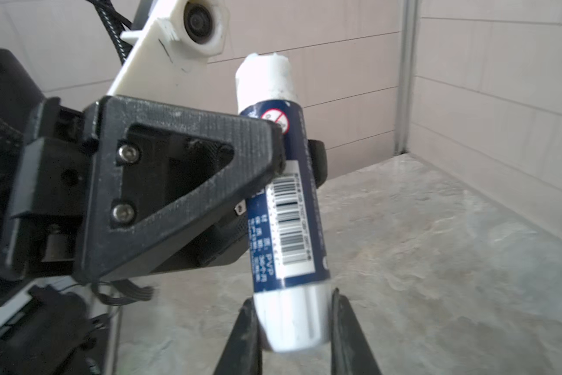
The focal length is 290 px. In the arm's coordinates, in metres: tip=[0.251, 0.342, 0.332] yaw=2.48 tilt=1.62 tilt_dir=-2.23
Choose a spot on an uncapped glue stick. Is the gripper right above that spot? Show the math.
Uncapped glue stick: pixel (285, 220)
Spot straight below the gripper: (295, 316)
Error right in the image ≈ -0.002 m
Error up in the image ≈ 0.009 m
Image right, in the arm's axes = (cos(yaw), sin(yaw)) = (cos(2.48), sin(2.48)) = (-0.789, 0.614)
Image up, in the arm's axes = (-sin(yaw), cos(yaw)) = (-0.614, -0.789)
Move = error right · image right + error up · image up = -0.002 · (-0.789, 0.614) + 0.009 · (-0.614, -0.789) = (-0.004, -0.008) m
Target = tip + move = (0.251, 0.342) + (-0.004, -0.008) = (0.247, 0.334) m
Distance to move = √((-0.004)² + (-0.008)²) = 0.009 m
Lined up (within 0.02 m)? 0.009 < 0.02, so yes
